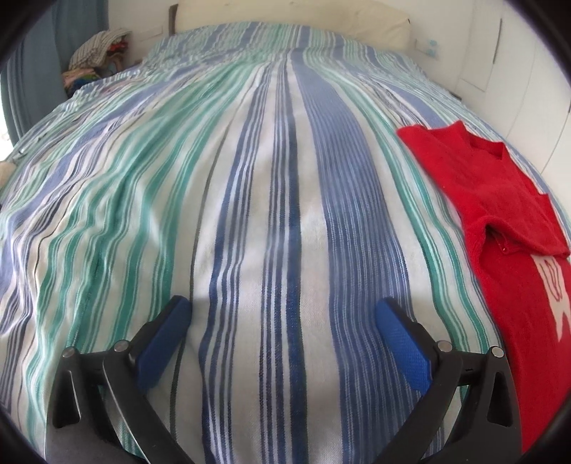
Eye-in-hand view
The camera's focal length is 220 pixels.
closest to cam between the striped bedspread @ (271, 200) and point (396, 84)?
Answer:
The striped bedspread @ (271, 200).
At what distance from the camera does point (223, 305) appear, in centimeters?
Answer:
Approx. 8.3 centimetres.
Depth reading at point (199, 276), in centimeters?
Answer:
Approx. 8.9 centimetres.
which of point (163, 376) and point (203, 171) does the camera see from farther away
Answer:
Point (203, 171).
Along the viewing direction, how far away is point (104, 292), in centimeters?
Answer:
Approx. 7.6 centimetres.
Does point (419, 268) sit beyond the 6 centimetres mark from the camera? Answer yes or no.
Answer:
Yes.
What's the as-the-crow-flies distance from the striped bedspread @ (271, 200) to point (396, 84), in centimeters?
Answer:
Approx. 56.1 centimetres.
